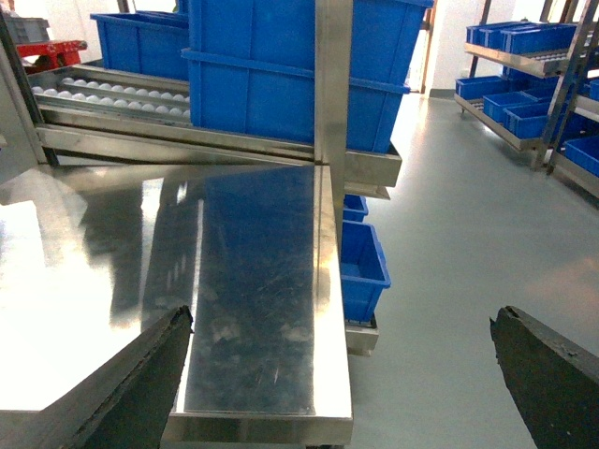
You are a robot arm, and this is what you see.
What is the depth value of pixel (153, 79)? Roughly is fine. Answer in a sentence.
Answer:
Its depth is about 46 inches.
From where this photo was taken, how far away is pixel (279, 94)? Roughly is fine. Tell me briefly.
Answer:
Close to 31 inches.
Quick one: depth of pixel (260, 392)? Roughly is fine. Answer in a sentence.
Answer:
That's 12 inches.
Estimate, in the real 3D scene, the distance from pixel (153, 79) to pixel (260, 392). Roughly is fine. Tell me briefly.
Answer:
approx 45 inches
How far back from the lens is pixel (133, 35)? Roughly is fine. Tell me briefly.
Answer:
45 inches from the camera.
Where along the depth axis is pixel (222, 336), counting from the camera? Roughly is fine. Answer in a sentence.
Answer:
Pixel (222, 336) sits about 14 inches away.
